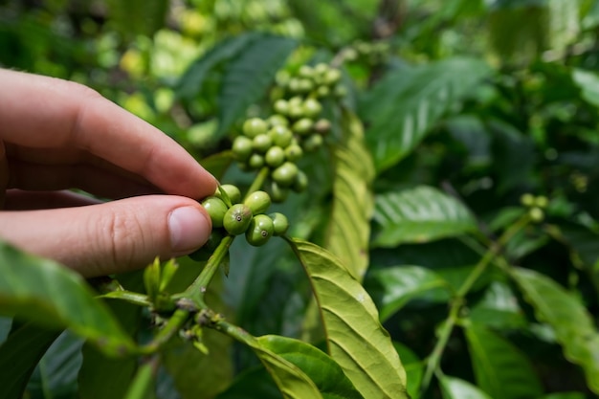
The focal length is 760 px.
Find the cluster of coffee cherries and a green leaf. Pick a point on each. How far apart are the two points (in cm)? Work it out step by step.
Cluster of coffee cherries: at (288, 129), depth ≈ 35.4 cm
Green leaf: at (351, 198), depth ≈ 36.5 cm
Difference across the image ≈ 4.4 cm
Depth difference = 36.5 - 35.4 = 1.1 cm
Distance = sqrt(difference across the image^2 + depth difference^2) = sqrt(4.4^2 + 1.1^2) = 4.5 cm
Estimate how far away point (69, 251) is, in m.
0.243
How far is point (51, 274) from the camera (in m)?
0.201
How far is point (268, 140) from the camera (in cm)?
33.0
